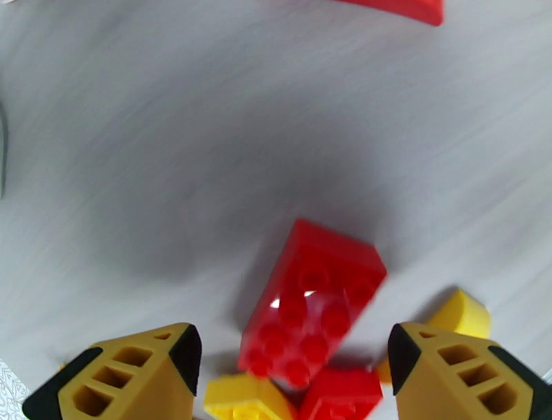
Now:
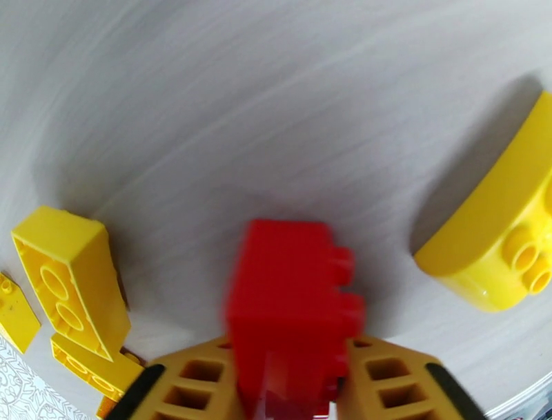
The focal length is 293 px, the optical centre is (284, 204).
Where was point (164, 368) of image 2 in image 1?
on the gripper
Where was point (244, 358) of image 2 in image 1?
on the gripper
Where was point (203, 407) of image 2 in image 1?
on the gripper
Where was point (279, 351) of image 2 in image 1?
moved
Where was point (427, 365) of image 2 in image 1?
on the gripper
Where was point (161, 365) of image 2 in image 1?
on the gripper
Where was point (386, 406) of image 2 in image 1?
on the gripper
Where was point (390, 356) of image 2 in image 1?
on the gripper
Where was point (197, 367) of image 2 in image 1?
on the gripper
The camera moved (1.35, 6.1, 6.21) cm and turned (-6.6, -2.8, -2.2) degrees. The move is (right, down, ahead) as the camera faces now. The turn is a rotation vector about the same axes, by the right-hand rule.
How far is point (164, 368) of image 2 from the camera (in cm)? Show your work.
Match in image 1: it moves with the camera, so can't triangulate
Estimated depth ≈ 5.9 cm
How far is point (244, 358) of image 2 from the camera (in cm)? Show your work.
Match in image 1: it moves with the camera, so can't triangulate
Estimated depth ≈ 4.6 cm
